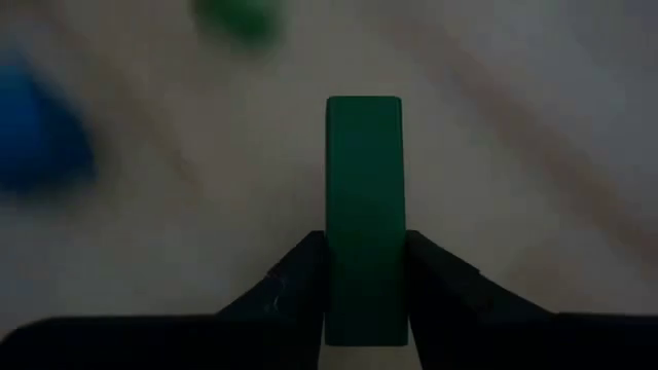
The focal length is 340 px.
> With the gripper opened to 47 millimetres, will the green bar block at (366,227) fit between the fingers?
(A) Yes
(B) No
A
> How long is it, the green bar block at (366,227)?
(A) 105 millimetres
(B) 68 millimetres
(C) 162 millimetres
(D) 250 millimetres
B
